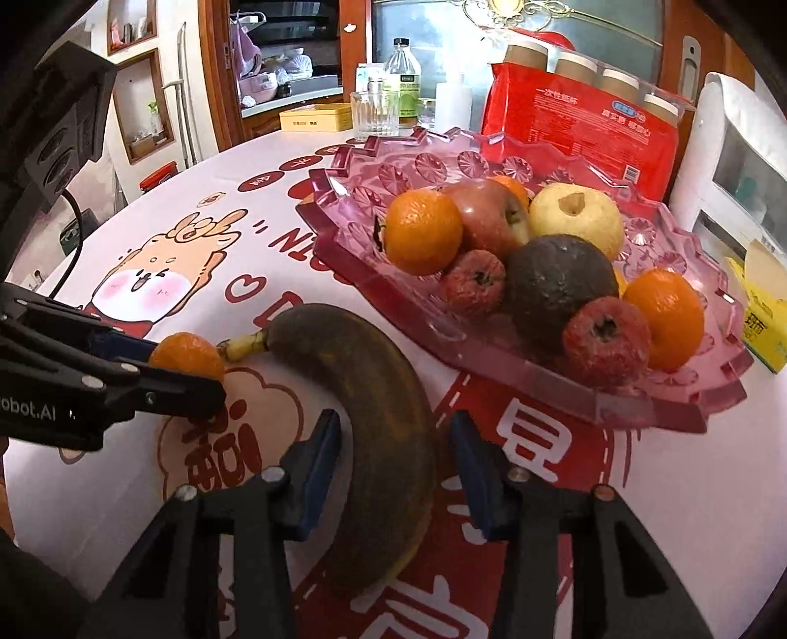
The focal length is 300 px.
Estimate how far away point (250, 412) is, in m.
0.130
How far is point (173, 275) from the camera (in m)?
0.199
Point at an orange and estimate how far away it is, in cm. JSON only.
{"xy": [422, 236], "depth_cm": 11.4}
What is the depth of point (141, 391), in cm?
7.7
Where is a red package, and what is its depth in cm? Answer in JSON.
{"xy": [534, 105], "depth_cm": 26.1}
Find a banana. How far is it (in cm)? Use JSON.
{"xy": [326, 342], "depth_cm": 12.3}
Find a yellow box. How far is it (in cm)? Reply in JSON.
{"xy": [323, 118], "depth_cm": 45.8}
